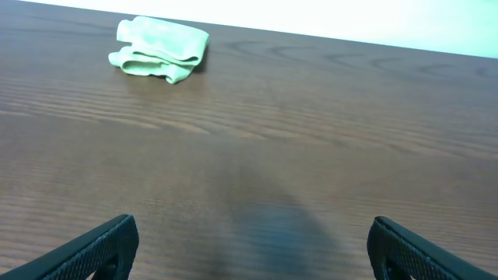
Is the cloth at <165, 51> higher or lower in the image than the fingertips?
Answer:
higher
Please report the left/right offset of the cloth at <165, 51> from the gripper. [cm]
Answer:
left 13 cm
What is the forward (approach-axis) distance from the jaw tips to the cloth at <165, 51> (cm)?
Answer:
32 cm
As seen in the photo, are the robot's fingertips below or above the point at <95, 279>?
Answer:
above
